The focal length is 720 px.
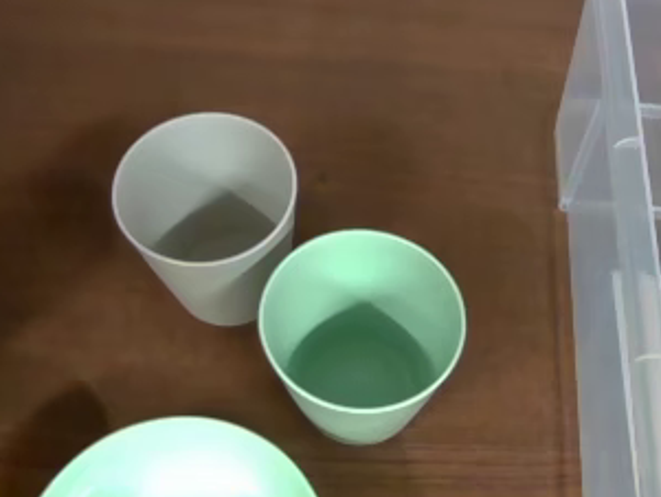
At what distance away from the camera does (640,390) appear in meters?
0.201

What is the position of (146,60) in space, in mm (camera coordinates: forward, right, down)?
(461, -115, -117)

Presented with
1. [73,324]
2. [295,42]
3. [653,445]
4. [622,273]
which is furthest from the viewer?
[295,42]

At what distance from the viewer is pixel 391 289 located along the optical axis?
0.316m

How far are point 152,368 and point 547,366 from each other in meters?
0.195

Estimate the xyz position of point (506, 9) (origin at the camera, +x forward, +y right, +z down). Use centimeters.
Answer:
(47.5, 11.7, -15.8)

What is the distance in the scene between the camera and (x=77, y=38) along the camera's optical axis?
473 mm

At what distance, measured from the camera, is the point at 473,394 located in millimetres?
340

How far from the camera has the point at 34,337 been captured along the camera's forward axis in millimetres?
365

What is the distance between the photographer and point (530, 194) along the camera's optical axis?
39.8 centimetres

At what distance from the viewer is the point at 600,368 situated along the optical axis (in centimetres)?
29.5

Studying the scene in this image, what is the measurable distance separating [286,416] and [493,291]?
0.407 feet

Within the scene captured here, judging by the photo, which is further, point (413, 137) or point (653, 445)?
point (413, 137)

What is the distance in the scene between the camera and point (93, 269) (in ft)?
1.260

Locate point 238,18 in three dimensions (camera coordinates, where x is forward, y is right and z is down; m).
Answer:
(0.478, -0.059, -0.149)

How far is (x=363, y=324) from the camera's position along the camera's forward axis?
13.49 inches

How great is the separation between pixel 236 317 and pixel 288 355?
0.041 m

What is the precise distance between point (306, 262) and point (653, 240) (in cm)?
13.4

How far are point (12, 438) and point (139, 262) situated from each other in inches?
4.17

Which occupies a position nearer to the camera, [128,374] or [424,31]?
[128,374]

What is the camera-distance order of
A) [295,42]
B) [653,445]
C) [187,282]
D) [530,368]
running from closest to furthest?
[653,445]
[187,282]
[530,368]
[295,42]

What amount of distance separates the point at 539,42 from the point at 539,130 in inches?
2.88
